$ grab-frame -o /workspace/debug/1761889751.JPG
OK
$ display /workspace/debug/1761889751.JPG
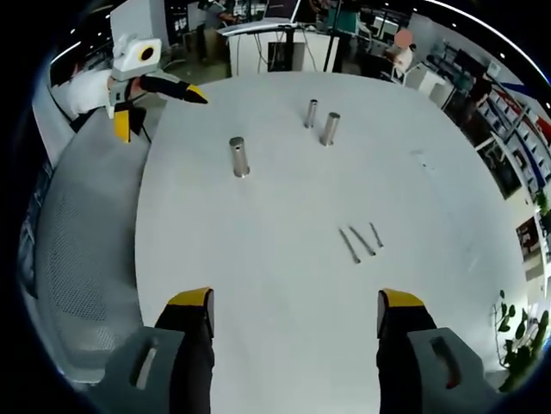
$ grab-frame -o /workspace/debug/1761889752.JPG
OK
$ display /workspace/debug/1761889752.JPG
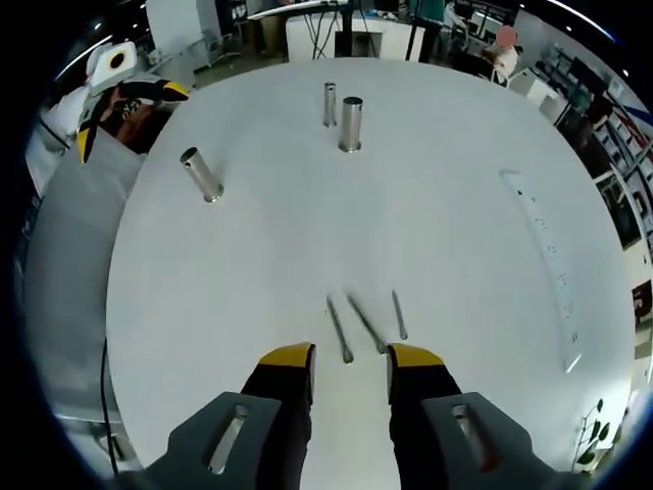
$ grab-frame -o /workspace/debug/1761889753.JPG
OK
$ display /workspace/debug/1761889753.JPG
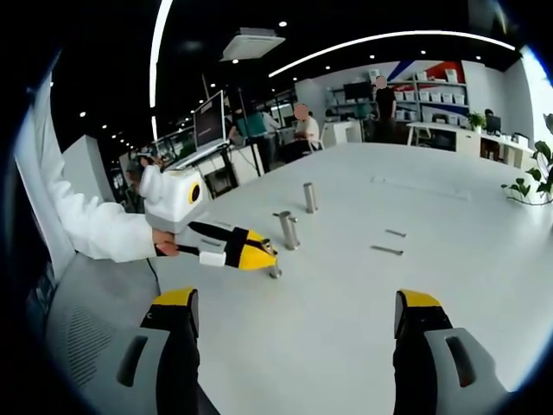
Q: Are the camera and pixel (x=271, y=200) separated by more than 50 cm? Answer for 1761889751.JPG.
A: No.
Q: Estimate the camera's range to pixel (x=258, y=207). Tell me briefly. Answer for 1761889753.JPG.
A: Looks like 48.1 cm.
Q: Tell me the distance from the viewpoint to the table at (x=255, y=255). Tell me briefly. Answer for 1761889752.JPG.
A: It's 17.9 cm away.
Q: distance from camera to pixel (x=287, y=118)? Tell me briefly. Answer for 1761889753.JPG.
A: 535.3 cm, roughly.
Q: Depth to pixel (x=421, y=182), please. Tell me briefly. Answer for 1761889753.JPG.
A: Around 41.4 cm.
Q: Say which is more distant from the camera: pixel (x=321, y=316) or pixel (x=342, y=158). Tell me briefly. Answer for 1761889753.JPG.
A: My answer is pixel (x=342, y=158).
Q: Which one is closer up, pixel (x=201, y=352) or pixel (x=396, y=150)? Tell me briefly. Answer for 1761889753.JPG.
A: It looks like pixel (x=201, y=352) is nearer.
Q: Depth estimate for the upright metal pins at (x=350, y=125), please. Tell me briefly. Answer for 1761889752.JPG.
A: Around 19.5 cm.
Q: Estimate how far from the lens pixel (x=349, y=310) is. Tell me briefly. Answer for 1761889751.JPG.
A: It's roughly 19.4 cm from the lens.
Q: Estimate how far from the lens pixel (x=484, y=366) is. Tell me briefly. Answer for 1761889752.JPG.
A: Close to 14.1 cm.
